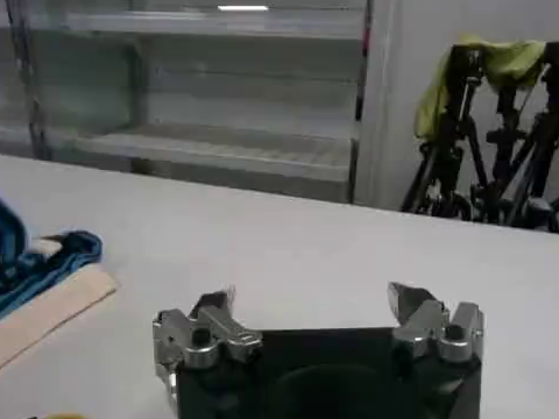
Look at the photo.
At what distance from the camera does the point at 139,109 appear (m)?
1.576

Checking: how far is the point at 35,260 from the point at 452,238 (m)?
0.472

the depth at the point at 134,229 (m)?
0.494

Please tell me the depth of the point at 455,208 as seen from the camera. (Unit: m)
1.034

